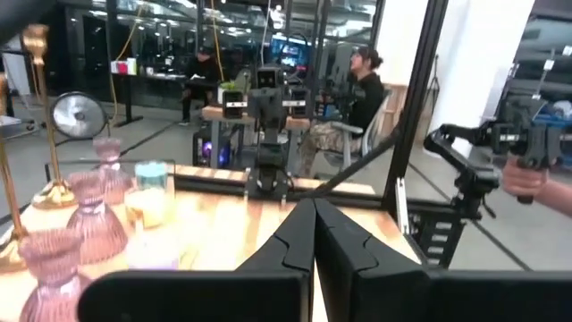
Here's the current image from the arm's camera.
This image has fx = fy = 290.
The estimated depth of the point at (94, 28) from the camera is 3.82 metres.
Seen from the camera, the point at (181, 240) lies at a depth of 0.64 metres.
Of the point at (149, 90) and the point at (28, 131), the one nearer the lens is the point at (28, 131).
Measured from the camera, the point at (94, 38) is 3.85 metres away.
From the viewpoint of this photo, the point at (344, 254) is 0.07 metres away.
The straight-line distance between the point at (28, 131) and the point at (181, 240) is 3.93 metres.
